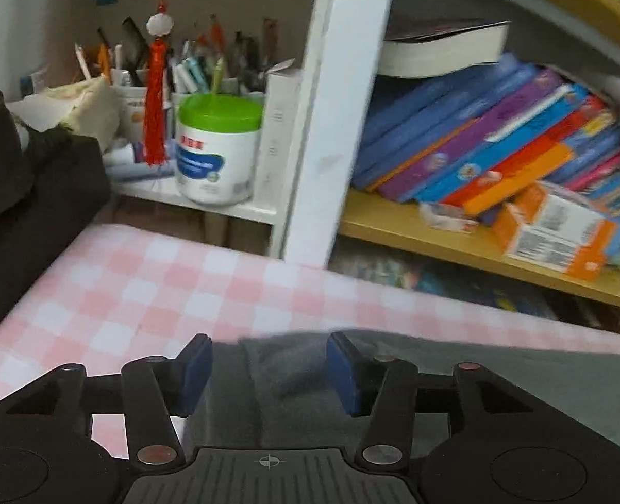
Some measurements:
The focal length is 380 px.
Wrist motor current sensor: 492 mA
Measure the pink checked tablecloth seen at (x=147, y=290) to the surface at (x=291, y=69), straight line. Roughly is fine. ~24cm
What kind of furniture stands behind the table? A shelving unit holding books and supplies stands behind the table.
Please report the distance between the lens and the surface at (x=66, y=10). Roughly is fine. ~40cm
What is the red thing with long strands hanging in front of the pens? A hanging tassel ornament
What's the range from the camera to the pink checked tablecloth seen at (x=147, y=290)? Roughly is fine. ~28cm
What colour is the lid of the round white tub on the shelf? The lid is bright green.
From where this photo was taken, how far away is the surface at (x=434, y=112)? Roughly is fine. ~35cm
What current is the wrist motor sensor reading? 492 mA
